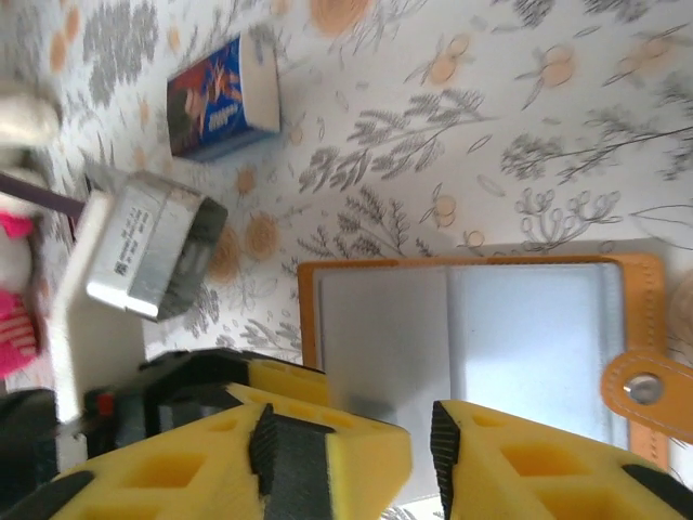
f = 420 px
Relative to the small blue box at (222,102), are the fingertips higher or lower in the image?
lower
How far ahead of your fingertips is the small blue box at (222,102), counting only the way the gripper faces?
7 in
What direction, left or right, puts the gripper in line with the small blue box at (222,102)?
left
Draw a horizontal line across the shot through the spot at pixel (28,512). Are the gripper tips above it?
yes
